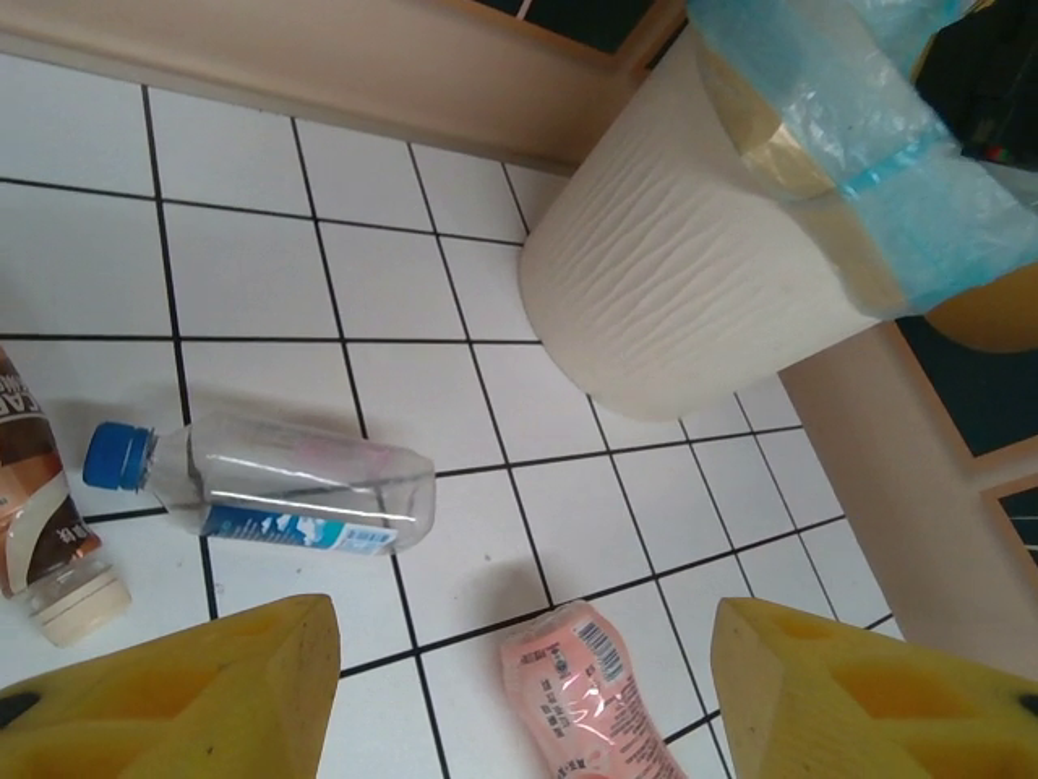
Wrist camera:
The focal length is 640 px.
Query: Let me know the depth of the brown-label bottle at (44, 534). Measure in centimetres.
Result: 25.9 centimetres.
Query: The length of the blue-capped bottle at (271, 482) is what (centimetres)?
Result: 16.0 centimetres.
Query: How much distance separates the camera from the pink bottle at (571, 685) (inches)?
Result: 13.3 inches.
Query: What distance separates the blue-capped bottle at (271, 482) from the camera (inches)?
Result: 12.0 inches.
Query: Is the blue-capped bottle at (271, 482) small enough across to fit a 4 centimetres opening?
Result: No.
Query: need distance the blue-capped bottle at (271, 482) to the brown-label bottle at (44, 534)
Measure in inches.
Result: 3.5 inches.
